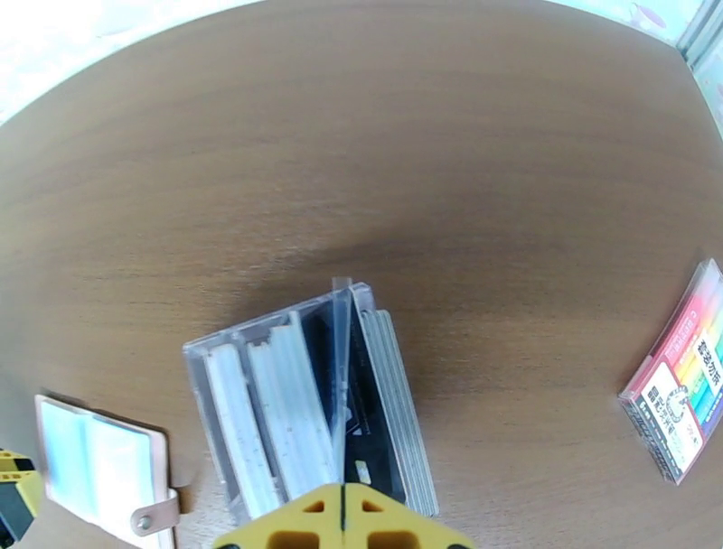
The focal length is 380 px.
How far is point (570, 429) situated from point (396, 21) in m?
0.327

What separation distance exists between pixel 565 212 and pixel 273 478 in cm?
22.5

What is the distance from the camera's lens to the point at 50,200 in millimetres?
266

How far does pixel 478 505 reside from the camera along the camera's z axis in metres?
0.197

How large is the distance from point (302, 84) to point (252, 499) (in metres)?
0.267

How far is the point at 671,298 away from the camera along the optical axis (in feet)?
0.638

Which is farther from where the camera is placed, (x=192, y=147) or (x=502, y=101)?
(x=192, y=147)

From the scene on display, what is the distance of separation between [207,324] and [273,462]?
0.363ft

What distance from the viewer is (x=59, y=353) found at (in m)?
0.244

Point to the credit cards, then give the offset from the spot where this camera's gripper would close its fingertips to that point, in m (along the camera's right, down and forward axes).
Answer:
[270,407], offset (-0.038, -0.003, 0.063)

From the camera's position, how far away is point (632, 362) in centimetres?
19.4

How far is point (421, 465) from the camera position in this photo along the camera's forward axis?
0.144 meters

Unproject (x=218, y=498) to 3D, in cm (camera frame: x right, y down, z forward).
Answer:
(-9.2, 13.3, 21.5)

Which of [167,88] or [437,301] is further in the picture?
[167,88]

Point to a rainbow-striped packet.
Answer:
(682,379)

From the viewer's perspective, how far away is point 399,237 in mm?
222

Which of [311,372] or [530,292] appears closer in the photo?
[311,372]

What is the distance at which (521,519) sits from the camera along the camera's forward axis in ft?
0.628

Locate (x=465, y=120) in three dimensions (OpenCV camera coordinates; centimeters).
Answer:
(7.3, -11.9, 22.7)
